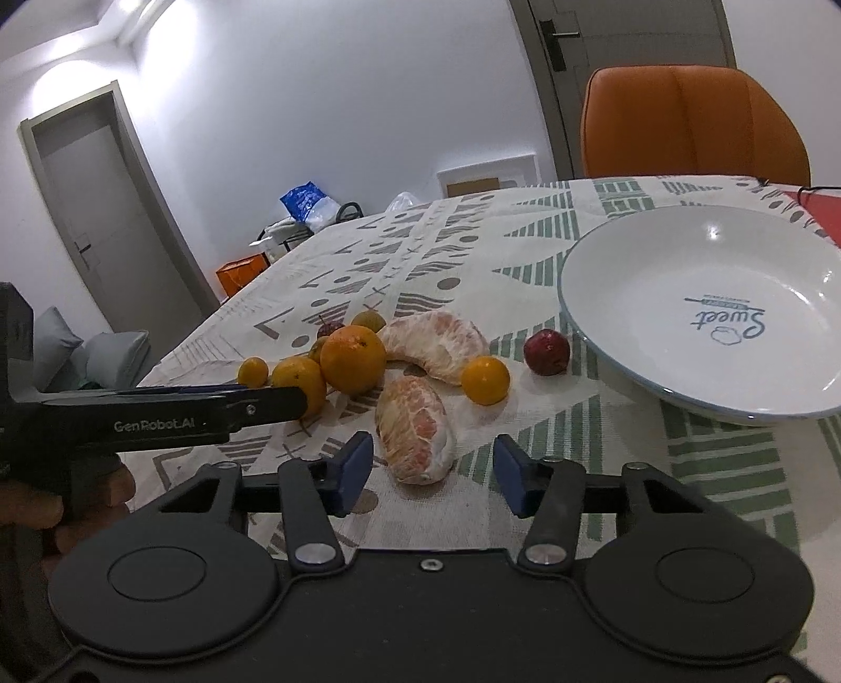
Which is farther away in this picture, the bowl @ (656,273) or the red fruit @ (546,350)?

bowl

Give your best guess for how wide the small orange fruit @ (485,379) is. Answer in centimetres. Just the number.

2.6

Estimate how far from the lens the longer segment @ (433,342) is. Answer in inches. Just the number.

9.5

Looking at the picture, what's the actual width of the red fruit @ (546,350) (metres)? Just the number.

0.025

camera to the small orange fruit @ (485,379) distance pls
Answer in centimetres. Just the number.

19.6

